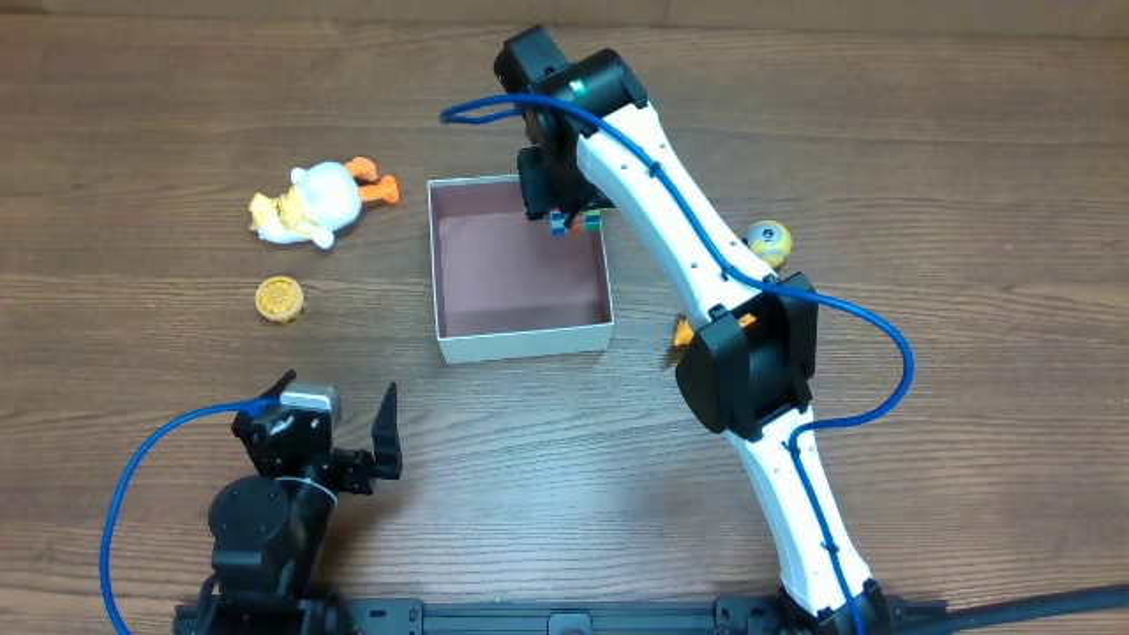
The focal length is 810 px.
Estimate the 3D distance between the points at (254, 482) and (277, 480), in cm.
1.7
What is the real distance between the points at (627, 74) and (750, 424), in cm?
28.5
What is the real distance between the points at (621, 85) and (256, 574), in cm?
44.9
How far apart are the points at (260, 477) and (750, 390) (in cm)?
37.0
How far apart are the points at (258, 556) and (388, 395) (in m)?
0.21
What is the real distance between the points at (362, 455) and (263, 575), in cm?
14.0
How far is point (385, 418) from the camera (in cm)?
71.8
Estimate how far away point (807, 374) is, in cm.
62.3
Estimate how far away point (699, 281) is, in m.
0.57
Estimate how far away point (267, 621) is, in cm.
60.7
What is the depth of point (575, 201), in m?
0.80
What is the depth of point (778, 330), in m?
0.62
